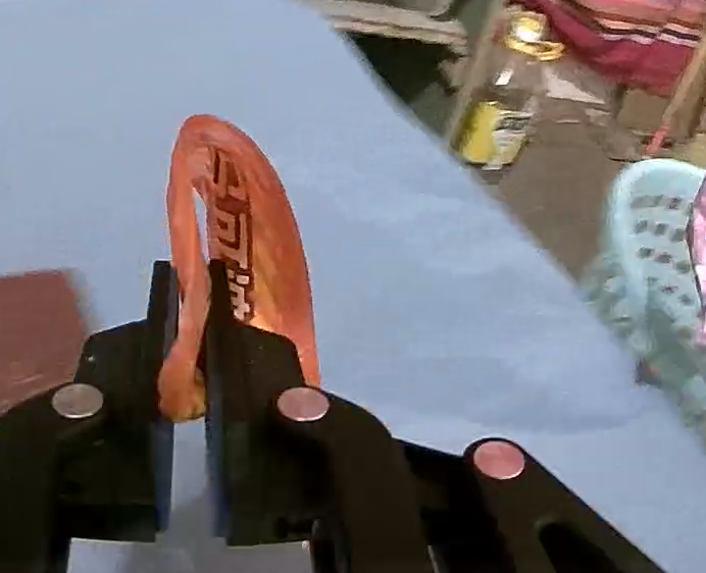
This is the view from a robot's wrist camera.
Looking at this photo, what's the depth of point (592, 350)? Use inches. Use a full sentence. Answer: The camera's distance to point (592, 350) comes out to 12.0in.
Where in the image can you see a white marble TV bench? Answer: I don't see the white marble TV bench anywhere in the frame.
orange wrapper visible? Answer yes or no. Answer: yes
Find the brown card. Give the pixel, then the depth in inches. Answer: (14, 345), 7.9in
